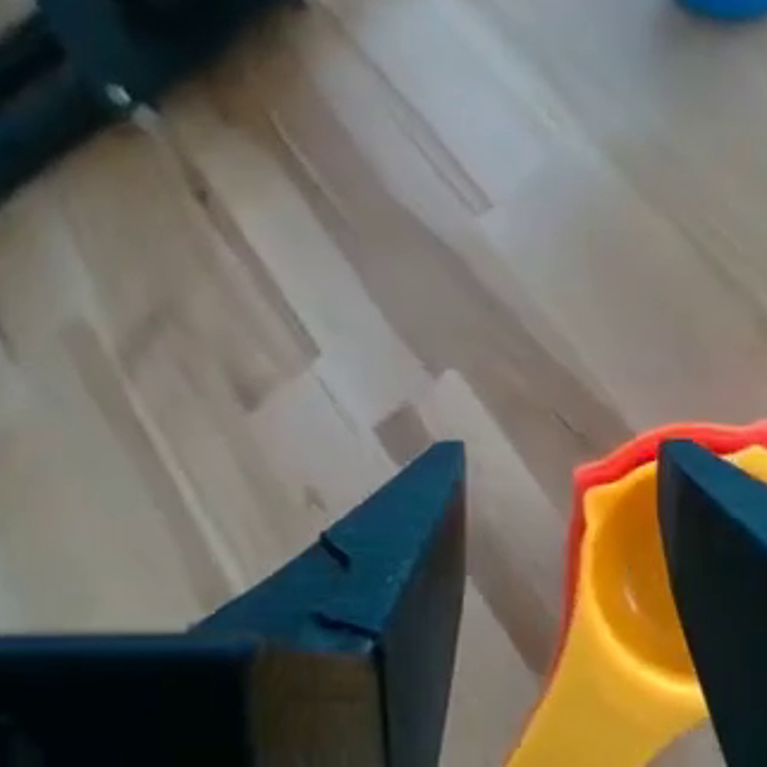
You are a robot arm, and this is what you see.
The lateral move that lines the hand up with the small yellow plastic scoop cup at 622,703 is 2.7 cm right.
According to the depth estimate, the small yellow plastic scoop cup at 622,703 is 23.6 cm from the camera.
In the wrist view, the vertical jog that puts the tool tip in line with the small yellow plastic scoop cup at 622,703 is 13.1 cm down.
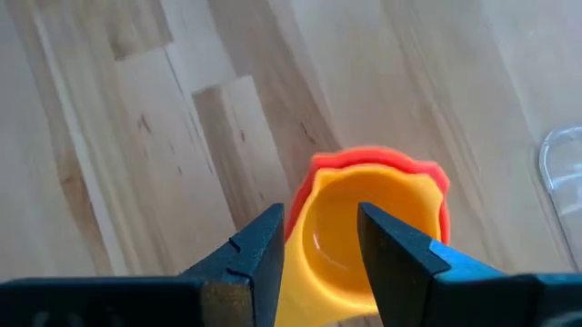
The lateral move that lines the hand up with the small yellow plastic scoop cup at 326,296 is 0.4 cm right.
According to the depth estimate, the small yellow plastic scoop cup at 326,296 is 14.3 cm from the camera.
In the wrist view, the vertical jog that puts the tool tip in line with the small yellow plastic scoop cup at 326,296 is 5.5 cm down.
